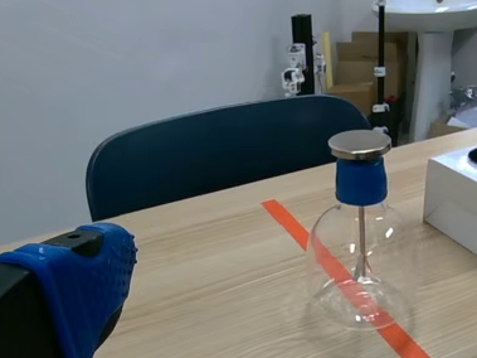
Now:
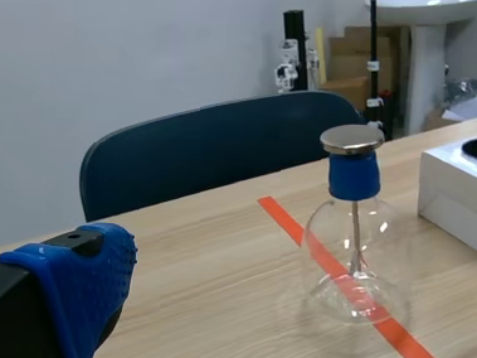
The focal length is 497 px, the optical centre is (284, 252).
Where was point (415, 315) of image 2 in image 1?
[419, 322]
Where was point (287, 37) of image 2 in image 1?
[295, 41]
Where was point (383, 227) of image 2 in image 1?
[388, 233]
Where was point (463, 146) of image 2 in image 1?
[470, 154]
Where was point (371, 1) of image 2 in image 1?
[380, 7]
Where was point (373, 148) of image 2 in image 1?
[380, 153]
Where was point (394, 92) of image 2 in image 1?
[400, 98]
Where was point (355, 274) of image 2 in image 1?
[359, 279]
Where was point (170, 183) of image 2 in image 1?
[176, 184]
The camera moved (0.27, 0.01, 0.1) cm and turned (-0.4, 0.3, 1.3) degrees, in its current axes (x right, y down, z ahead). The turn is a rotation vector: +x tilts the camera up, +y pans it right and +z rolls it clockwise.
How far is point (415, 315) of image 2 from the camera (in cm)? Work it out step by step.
Match in image 1: (419, 322)
Lens distortion: small
Corrected for the turn = (419, 322) rotated by (0.4, -0.3, -1.3) degrees = (418, 315)
Disparity in x = 418 - 415 = 3 px, too small to triangulate
Estimated depth: about 42.2 cm
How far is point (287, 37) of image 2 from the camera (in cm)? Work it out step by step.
Match in image 1: (295, 41)
Lens distortion: small
Corrected for the turn = (295, 41) rotated by (0.4, -0.3, -1.3) degrees = (288, 37)
Disparity in x = 288 - 287 = 1 px, too small to triangulate
Estimated depth: about 183.9 cm
